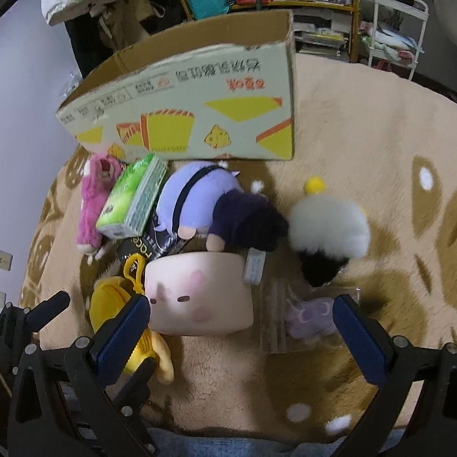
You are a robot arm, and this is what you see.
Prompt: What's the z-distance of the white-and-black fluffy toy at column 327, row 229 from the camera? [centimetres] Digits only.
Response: 12.9

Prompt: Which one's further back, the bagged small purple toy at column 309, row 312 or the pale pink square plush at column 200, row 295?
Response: bagged small purple toy

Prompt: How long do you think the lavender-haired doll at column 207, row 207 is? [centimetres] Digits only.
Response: 10.2

